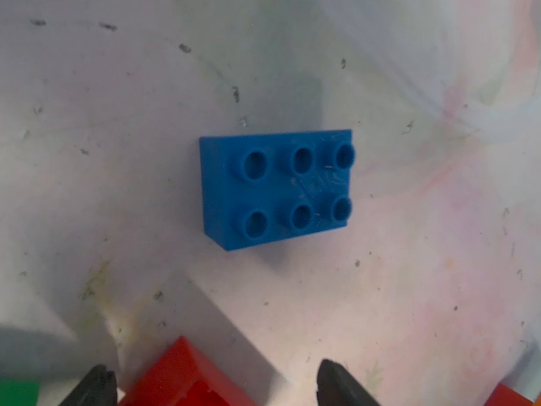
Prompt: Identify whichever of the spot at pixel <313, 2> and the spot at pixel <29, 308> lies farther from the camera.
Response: spot at pixel <313, 2>

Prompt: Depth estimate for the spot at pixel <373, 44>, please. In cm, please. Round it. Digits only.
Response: 12

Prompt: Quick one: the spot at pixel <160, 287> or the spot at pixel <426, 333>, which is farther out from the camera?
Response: spot at pixel <426, 333>

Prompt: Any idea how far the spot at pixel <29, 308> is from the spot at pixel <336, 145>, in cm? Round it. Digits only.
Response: 10

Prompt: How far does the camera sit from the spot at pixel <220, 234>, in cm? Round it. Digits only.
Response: 9

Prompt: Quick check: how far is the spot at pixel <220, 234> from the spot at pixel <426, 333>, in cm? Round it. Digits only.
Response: 15

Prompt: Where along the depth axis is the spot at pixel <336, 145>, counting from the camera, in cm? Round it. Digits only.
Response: 9

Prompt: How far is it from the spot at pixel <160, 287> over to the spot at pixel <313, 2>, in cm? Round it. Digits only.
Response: 10

